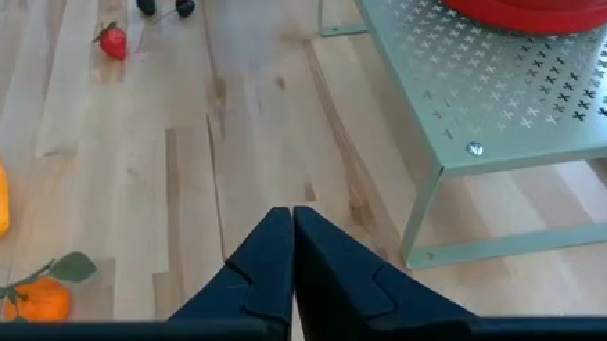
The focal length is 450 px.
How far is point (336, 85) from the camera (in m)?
0.49
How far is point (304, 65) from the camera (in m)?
0.51
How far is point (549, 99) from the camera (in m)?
0.28
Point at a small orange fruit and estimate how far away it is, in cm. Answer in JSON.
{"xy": [45, 304], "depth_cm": 32.3}
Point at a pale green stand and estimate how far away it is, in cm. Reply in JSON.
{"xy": [525, 101], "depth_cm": 27.6}
